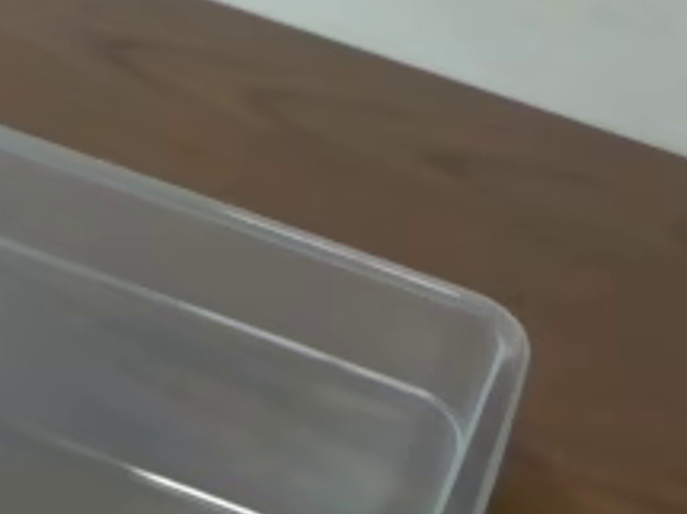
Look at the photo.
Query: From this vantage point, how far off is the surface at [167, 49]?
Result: 0.592 m.
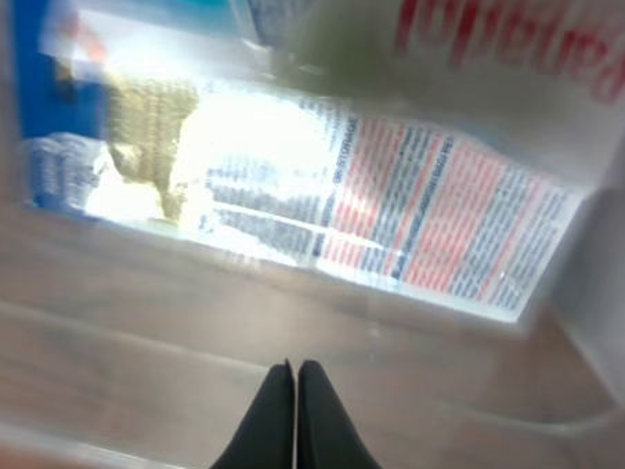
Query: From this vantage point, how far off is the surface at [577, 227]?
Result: 0.166 m.
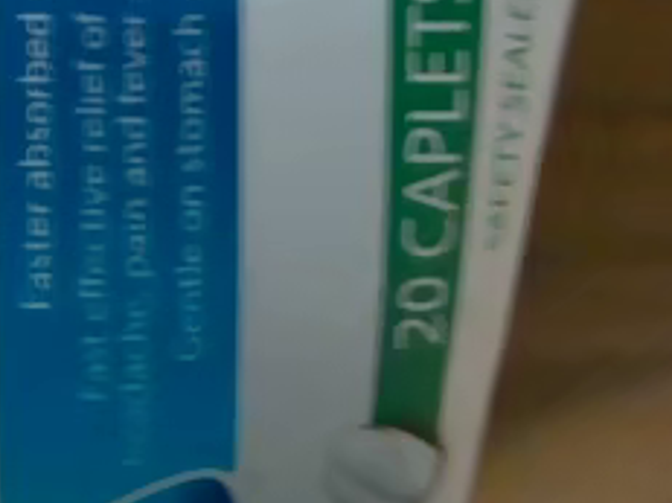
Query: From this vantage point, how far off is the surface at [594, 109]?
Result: 0.097 m.
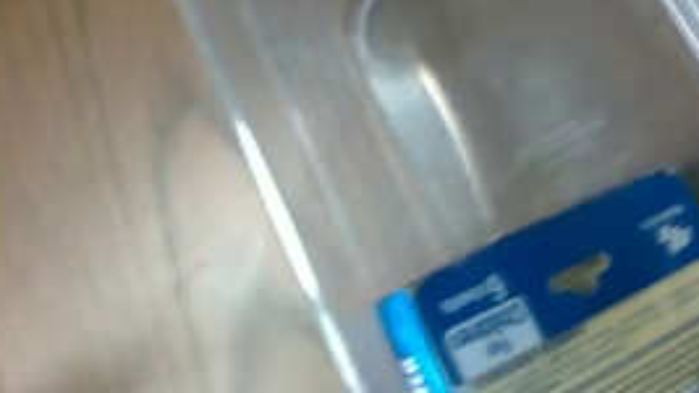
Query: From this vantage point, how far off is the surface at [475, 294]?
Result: 0.242 m.
